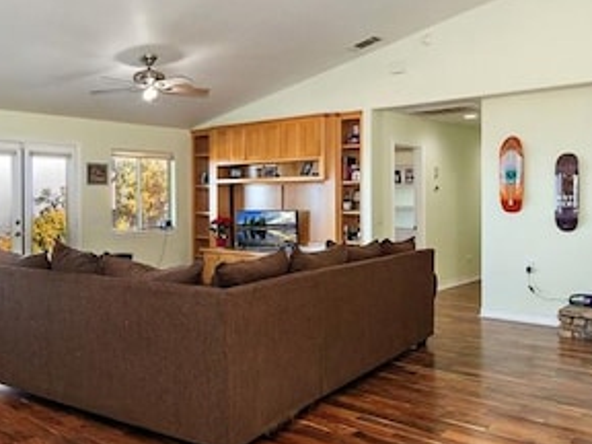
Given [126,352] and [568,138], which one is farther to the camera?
[568,138]

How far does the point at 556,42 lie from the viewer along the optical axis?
5583mm

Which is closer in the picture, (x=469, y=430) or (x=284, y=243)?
(x=469, y=430)

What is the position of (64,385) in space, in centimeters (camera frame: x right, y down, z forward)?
(-136, 95, 328)

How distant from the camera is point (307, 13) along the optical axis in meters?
5.16

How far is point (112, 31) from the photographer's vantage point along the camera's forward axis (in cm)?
478

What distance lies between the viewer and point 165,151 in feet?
26.9

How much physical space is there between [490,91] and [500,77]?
0.16 metres

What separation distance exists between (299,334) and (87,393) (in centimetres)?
124

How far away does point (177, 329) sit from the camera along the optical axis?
2865mm

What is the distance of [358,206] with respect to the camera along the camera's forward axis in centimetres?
700

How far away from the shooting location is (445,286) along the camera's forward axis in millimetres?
8344

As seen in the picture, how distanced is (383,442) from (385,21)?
4.10 meters

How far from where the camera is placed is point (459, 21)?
239 inches

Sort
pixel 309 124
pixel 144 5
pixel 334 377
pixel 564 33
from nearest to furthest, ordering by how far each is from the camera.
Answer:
1. pixel 334 377
2. pixel 144 5
3. pixel 564 33
4. pixel 309 124

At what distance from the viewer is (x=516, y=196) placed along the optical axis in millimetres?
6223

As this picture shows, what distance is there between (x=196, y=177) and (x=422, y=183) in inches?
128

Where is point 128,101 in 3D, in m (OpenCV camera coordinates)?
(-2.06, -1.46, 6.79)

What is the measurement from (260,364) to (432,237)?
5.58 m

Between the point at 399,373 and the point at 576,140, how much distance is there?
3.10m

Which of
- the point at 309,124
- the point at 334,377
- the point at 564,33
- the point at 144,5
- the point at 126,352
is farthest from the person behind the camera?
the point at 309,124

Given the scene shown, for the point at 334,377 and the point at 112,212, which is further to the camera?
the point at 112,212

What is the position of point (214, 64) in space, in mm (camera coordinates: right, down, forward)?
(-883, -1667, 6007)
